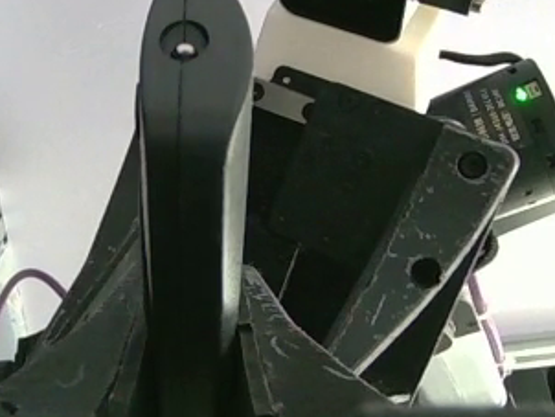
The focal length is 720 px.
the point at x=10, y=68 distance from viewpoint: 0.674 metres
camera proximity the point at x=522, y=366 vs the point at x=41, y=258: the point at x=41, y=258
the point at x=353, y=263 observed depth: 0.221 metres
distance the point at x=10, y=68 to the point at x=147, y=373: 0.644 metres
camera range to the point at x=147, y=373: 0.099 metres
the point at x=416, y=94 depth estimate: 0.232 metres
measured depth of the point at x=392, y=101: 0.218 metres
